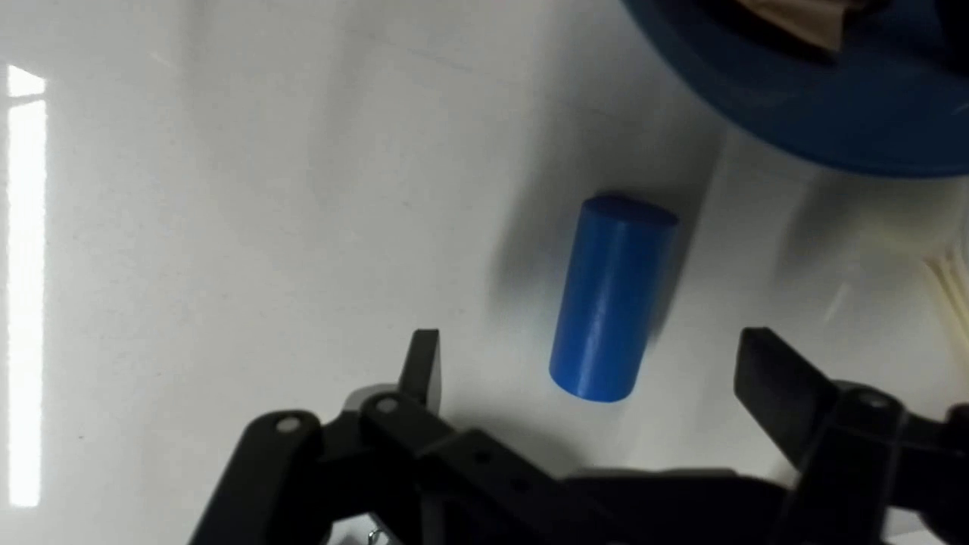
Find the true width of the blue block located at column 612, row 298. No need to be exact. 3 cm
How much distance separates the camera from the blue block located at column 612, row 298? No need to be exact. 16 cm
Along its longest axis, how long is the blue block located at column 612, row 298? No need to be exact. 6 cm
